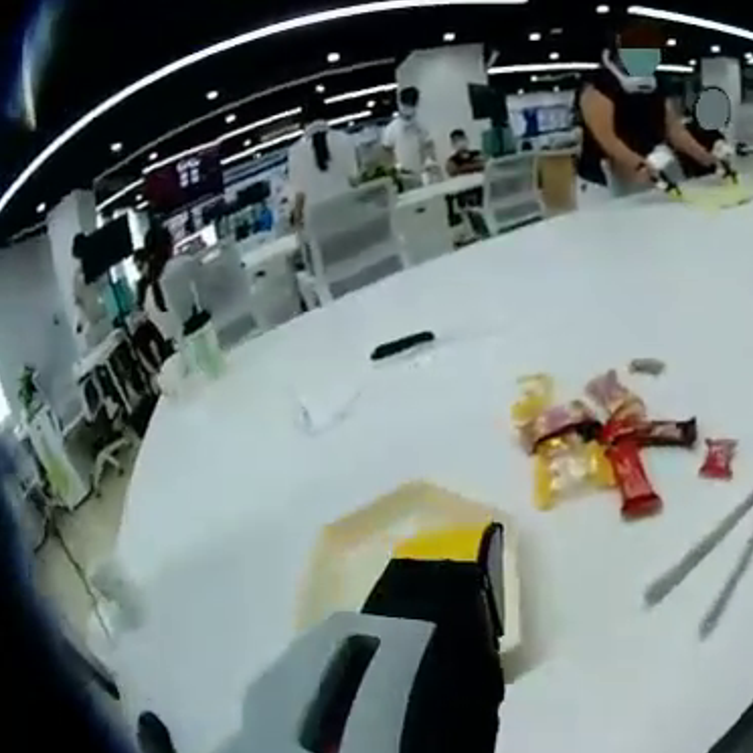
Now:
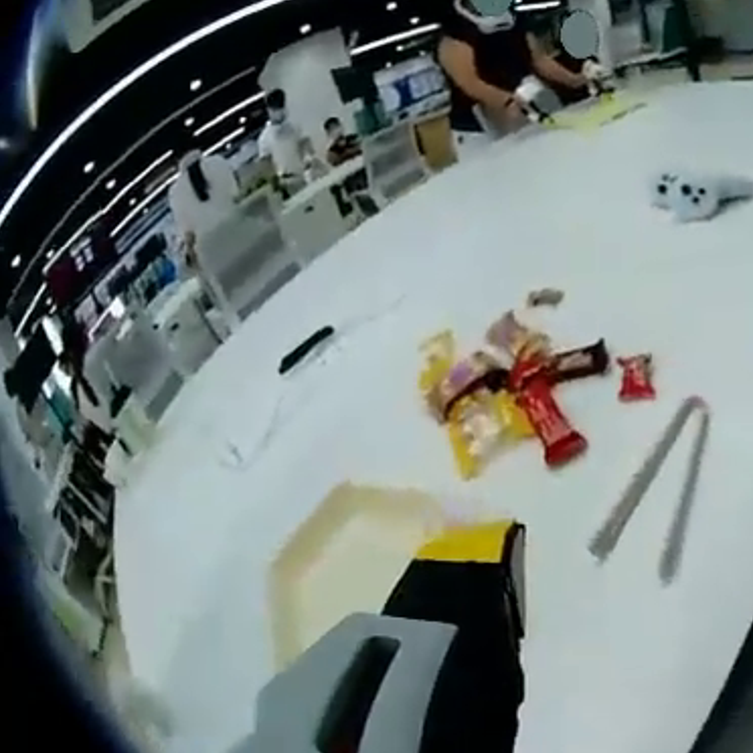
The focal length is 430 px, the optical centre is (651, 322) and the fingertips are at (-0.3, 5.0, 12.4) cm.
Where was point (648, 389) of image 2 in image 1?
[726, 471]
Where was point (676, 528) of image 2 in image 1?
[723, 595]
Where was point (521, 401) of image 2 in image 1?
[609, 454]
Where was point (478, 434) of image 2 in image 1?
[563, 472]
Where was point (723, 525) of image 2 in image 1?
out of view
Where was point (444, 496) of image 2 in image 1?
[515, 519]
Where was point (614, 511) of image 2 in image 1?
[673, 568]
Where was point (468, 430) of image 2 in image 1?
[555, 467]
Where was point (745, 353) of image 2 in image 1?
out of view
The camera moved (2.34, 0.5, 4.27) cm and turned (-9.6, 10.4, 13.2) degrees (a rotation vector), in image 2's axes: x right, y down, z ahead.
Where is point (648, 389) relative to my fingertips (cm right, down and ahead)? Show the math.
In image 1: (726, 471)
Lens distortion: too large to triangulate
Estimated depth ≈ 34.7 cm
Right of the camera = (x − centre x) × depth / focal length = (648 − 651) × 34.7 / 430 = -0.2 cm
Down from the camera = (y − centre y) × depth / focal length = (389 − 322) × 34.7 / 430 = 5.4 cm
Offset = (right, down, depth) − fingertips = (-0.2, 5.4, 34.7) − (-0.3, 5.0, 12.4) = (0.1, 0.4, 22.3) cm
Between the fingers? no
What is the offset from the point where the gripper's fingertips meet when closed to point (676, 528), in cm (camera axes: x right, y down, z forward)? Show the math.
In image 1: (723, 595)
Lens distortion: too large to triangulate
Estimated depth ≈ 25.5 cm
Right of the camera ≈ 1.7 cm
Down from the camera ≈ 13.3 cm
Offset = (right, down, depth) − fingertips = (1.7, 13.3, 25.5) − (-0.3, 5.0, 12.4) = (2.0, 8.3, 13.1) cm
Between the fingers? no
